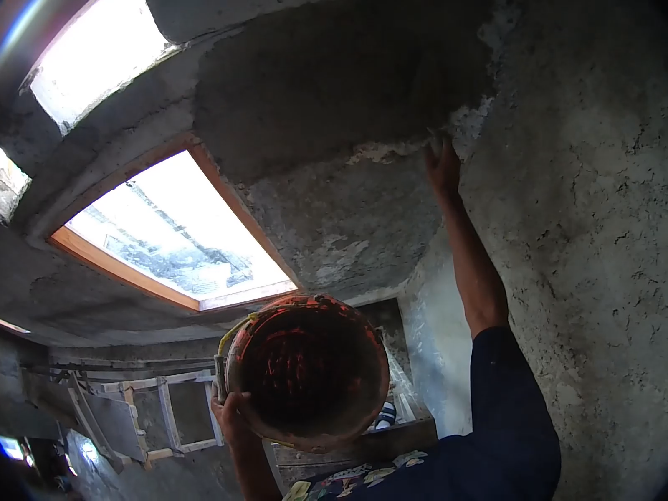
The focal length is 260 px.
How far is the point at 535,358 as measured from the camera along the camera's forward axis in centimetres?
46.9

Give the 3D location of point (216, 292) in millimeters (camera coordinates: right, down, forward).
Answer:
(-706, 252, 1418)

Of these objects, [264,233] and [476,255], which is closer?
[476,255]

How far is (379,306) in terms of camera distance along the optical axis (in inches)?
93.53

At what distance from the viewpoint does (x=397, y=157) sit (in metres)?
0.634

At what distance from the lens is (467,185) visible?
2.424ft

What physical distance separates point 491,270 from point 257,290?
1377 mm

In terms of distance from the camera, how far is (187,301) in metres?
1.317

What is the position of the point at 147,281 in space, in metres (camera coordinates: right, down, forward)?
(-0.937, 0.155, 1.037)

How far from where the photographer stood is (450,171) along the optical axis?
461 mm

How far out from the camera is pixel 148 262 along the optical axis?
914 mm

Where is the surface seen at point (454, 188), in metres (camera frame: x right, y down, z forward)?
(0.245, -0.127, 0.475)

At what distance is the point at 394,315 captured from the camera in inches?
90.60

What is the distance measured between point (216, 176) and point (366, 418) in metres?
0.606

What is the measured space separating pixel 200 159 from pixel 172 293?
3.238 feet

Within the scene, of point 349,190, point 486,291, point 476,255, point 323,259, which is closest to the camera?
point 486,291

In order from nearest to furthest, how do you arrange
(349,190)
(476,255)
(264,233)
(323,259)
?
(476,255) → (349,190) → (264,233) → (323,259)

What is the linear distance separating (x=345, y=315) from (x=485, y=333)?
25.7 centimetres

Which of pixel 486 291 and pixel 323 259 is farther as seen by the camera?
pixel 323 259

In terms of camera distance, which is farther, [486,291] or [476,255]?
[476,255]

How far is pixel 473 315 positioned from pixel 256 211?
0.601 meters

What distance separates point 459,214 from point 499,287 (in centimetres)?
16.5

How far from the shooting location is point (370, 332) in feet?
1.570
